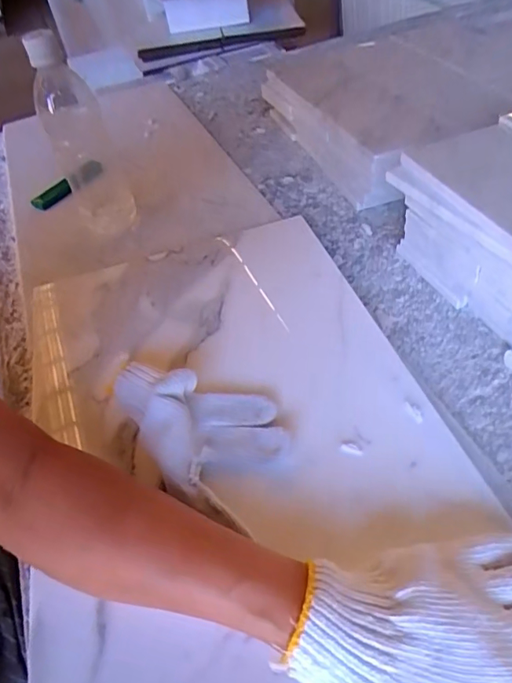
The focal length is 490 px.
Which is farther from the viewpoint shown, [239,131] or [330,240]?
[239,131]

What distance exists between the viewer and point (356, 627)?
241mm

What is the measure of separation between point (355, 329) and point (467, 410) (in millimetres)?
117

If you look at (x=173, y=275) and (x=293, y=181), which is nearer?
(x=173, y=275)

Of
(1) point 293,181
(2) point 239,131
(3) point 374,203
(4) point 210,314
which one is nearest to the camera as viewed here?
(4) point 210,314

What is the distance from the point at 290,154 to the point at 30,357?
0.484 meters

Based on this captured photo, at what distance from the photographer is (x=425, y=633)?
23.5 centimetres

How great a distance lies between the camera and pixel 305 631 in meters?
0.238

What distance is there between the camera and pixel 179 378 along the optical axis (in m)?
0.368

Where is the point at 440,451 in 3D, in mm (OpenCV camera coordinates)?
(132, 78, 350)

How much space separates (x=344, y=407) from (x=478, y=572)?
0.483ft

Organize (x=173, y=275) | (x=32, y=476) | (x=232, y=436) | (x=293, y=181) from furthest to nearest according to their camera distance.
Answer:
(x=293, y=181) → (x=173, y=275) → (x=232, y=436) → (x=32, y=476)

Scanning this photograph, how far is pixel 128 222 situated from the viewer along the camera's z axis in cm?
61.4

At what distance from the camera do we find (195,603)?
27.0 centimetres

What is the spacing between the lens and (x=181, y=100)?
3.050 ft

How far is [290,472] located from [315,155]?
49.5 cm

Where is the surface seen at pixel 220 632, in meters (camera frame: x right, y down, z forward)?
(-0.021, 0.170, 0.287)

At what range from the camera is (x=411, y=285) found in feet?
1.641

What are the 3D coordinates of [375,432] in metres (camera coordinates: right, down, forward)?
(0.089, 0.067, 0.363)

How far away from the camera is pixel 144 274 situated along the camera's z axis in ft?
1.729

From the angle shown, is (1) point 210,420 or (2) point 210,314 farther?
(2) point 210,314

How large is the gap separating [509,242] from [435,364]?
12.0 cm

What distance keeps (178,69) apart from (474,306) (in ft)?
7.700
